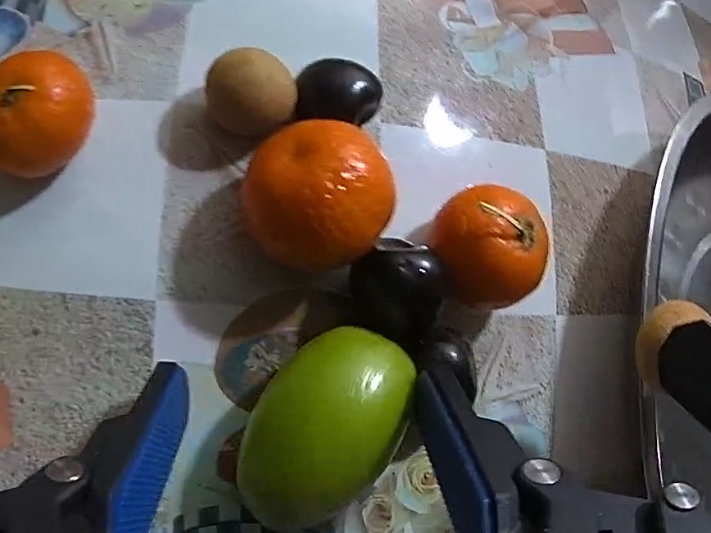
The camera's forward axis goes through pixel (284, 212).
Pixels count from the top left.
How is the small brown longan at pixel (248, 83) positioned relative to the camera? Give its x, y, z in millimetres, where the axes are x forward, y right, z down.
(132, -13, -43)
